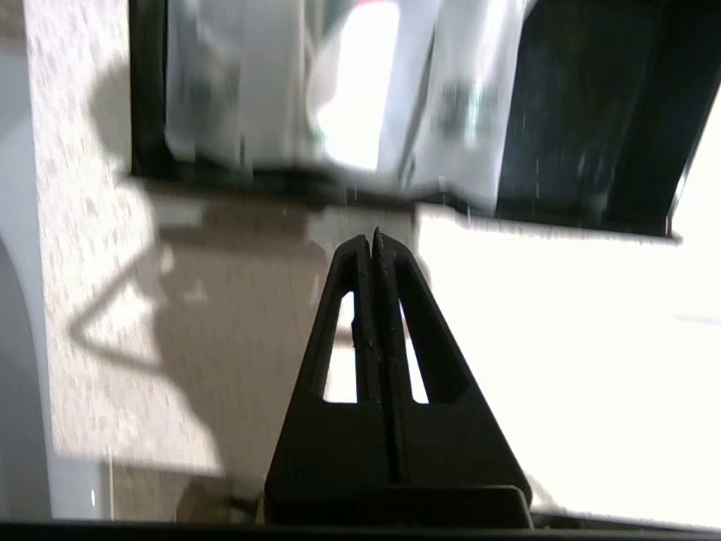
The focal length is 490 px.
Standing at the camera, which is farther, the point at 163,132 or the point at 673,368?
the point at 673,368

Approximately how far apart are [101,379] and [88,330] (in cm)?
2.9

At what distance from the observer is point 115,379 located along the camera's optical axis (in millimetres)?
258

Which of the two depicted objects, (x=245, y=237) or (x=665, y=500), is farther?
(x=665, y=500)

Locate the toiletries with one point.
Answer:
[240, 83]

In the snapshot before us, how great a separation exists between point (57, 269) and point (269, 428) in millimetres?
139

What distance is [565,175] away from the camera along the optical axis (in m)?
0.22

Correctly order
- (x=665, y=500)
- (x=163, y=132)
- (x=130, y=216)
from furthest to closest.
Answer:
(x=665, y=500) > (x=130, y=216) > (x=163, y=132)

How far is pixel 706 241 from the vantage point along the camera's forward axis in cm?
24.7

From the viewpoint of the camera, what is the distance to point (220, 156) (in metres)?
0.19

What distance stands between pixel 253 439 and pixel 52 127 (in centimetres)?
18.8

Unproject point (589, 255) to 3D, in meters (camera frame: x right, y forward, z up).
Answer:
(0.111, 0.245, 0.008)

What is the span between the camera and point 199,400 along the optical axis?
0.26 metres

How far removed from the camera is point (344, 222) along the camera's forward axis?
0.23 m

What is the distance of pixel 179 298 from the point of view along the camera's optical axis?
24.5 cm

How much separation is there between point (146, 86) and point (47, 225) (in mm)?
101

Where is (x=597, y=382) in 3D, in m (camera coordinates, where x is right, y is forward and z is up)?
(0.127, 0.268, -0.060)

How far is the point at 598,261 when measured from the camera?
0.809 ft
